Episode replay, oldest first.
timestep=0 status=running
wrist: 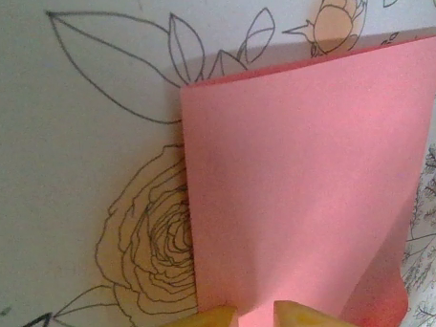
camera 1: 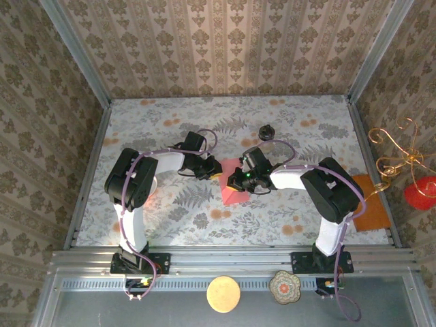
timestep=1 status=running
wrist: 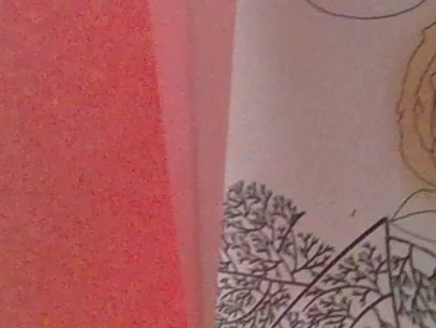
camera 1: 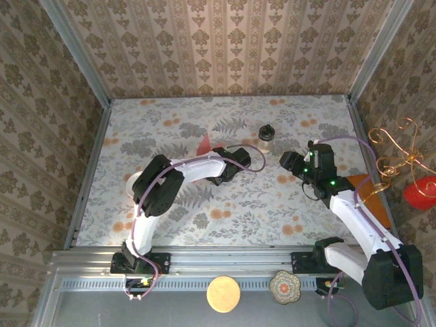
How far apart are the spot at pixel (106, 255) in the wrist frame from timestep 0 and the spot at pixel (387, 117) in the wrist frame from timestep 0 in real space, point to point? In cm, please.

8.4 cm

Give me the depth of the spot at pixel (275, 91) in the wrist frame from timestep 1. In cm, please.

11.8 cm

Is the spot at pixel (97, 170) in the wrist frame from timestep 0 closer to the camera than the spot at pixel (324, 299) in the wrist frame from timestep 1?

yes

